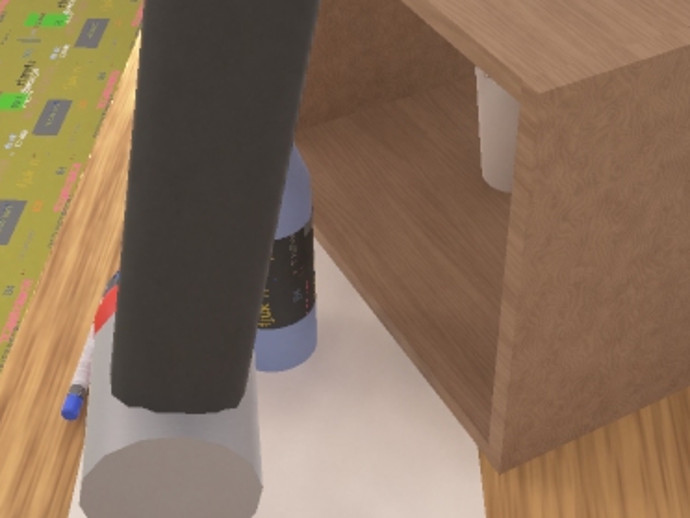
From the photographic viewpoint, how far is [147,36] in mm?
390

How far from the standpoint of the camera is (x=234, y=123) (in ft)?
1.296

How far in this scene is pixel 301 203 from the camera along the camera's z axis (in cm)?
70.5

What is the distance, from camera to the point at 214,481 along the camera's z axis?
0.500 metres

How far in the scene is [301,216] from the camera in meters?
0.712

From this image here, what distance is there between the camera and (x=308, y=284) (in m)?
0.754

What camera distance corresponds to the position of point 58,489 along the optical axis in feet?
2.357

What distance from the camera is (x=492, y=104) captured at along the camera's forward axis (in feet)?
2.786

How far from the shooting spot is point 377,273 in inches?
32.90
